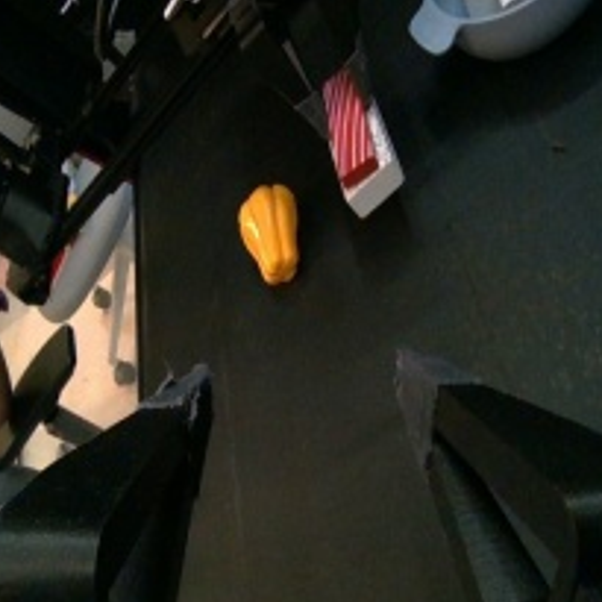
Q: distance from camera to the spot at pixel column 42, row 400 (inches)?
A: 32.4 in.
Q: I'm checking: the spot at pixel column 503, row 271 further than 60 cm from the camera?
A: No.
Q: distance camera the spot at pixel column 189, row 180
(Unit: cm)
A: 54.8 cm.
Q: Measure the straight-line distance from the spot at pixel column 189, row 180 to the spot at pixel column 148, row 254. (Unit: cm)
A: 8.2 cm.
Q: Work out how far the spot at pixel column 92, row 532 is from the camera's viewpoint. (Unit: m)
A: 0.070 m.
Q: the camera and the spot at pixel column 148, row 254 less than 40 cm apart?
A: No.
